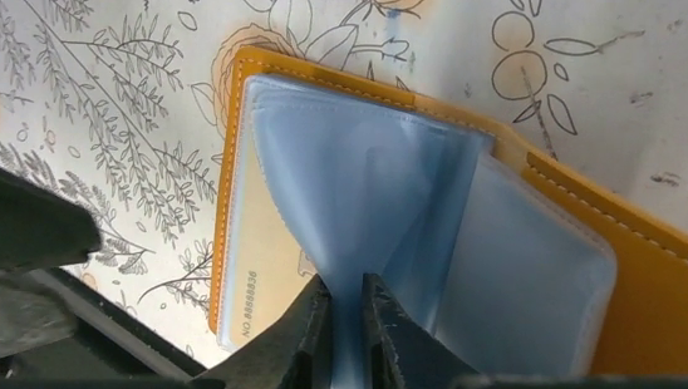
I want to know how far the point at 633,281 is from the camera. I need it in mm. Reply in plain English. Relative to the camera, the point at 633,281 sits at a depth of 113 millimeters.
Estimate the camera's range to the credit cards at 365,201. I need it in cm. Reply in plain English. Relative to the camera, the credit cards at 365,201 sits at a depth of 13.9 centimeters.
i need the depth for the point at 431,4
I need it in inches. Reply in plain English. The distance between the lens and the point at 431,4 is 5.3 inches.
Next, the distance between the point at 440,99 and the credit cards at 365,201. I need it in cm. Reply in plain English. The vector from the point at 440,99 to the credit cards at 365,201 has a length of 3.2 centimeters.
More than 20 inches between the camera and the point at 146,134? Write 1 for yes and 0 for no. 0
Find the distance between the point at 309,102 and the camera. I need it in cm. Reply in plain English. The point at 309,102 lies at roughly 14.7 centimeters from the camera.
